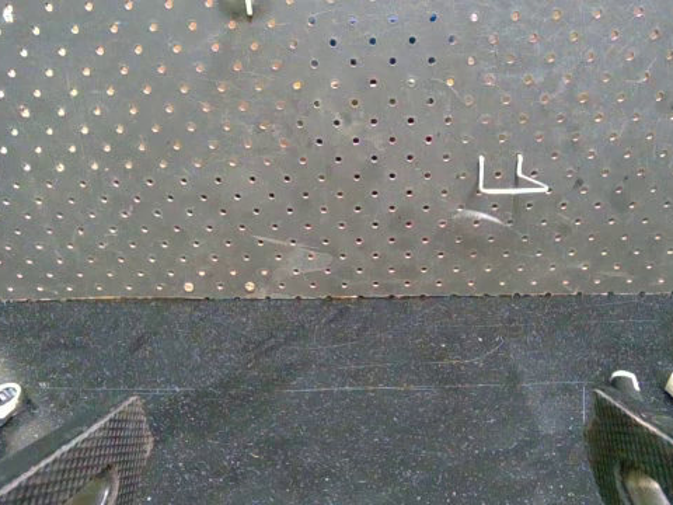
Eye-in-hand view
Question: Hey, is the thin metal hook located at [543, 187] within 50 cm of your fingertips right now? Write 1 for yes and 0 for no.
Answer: 1

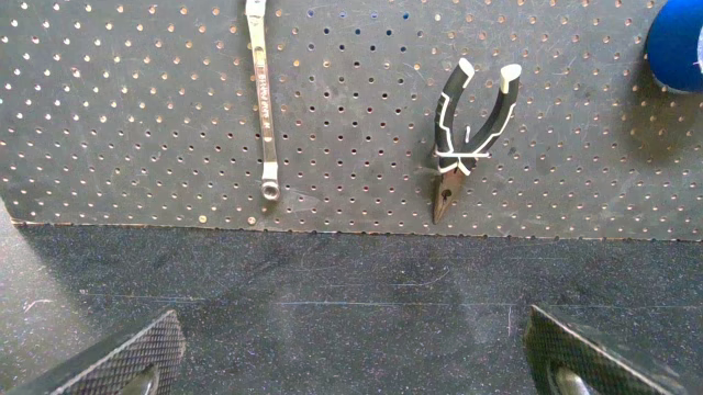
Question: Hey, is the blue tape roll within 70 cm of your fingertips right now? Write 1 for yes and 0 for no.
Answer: 1

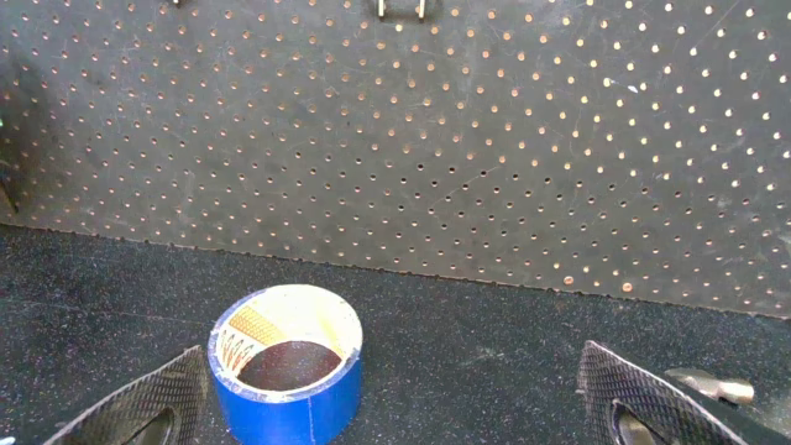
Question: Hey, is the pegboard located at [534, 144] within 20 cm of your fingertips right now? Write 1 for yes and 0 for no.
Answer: 0

